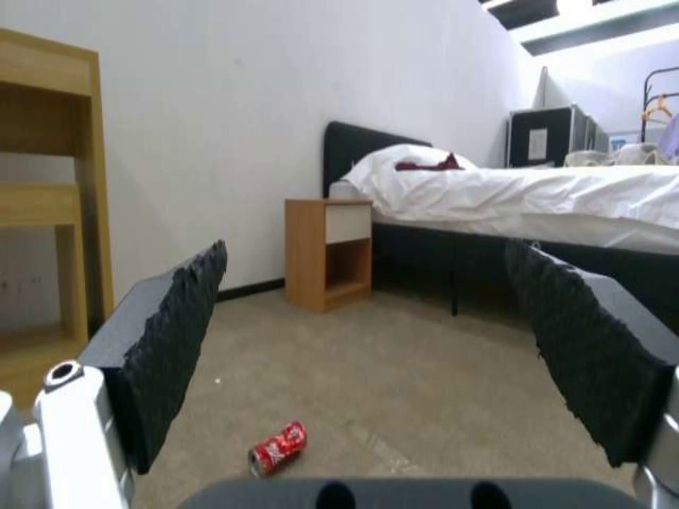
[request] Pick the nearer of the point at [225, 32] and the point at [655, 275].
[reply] the point at [655, 275]
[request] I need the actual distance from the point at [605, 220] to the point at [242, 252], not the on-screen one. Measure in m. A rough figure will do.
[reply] 1.8 meters
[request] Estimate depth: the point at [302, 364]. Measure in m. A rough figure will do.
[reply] 1.3 meters
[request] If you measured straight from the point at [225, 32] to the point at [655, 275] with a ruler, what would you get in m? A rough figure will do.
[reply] 2.1 meters
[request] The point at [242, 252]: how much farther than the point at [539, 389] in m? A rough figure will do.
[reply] 0.9 meters
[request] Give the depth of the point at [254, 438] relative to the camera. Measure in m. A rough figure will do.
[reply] 0.9 meters
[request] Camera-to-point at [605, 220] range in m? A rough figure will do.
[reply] 1.3 meters
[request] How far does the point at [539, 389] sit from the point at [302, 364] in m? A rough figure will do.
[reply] 0.8 meters
